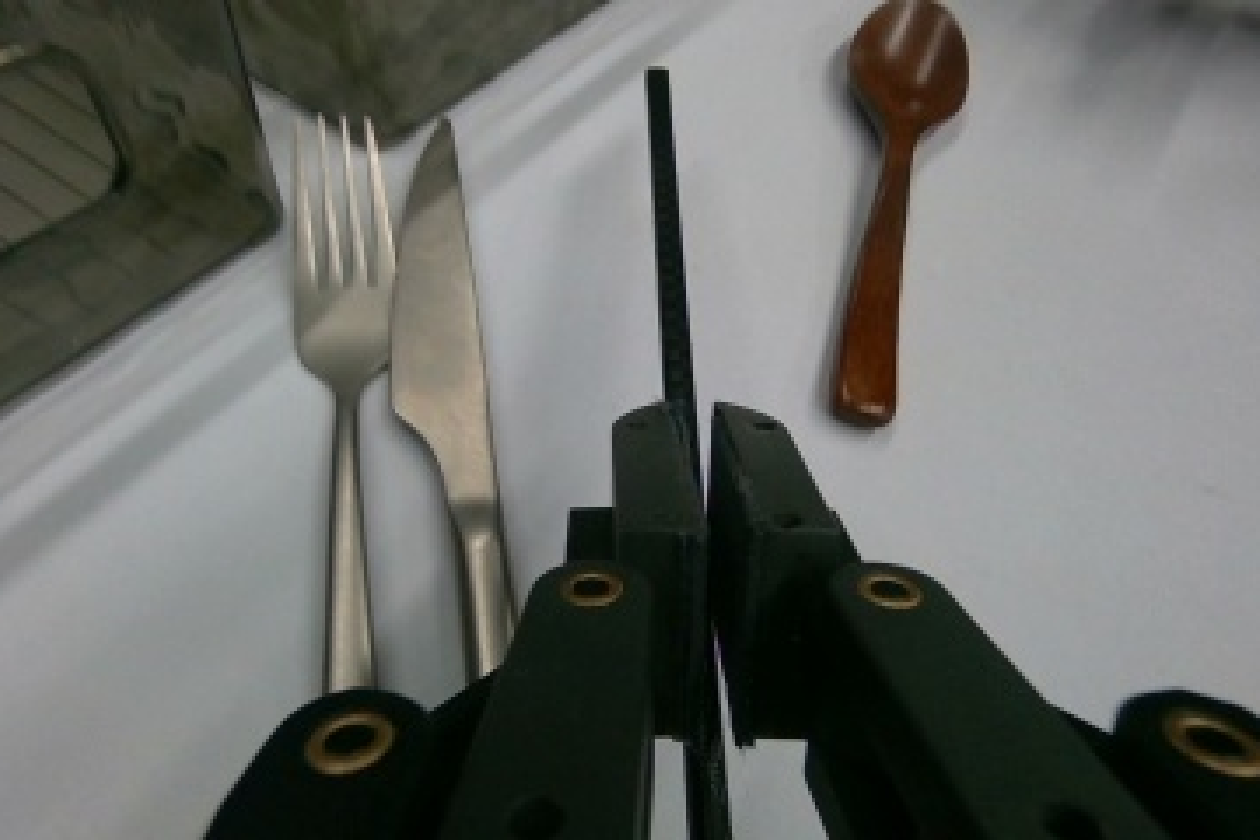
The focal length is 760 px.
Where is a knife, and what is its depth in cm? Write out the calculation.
Pixel: (439, 372)
Opposite edges: (393, 407), (484, 396)
Size in the image = √((484 - 393)² + (407 - 396)²) = 92 px
True size ≈ 2.0 cm
Distance from the camera = focal length · true size / size in the image = 760 · 2.0 / 92 = 16.5 cm
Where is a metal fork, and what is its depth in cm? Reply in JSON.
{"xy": [344, 257], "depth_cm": 19.1}
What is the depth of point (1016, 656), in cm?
15.8
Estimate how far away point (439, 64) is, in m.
0.21
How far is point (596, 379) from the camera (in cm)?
18.2
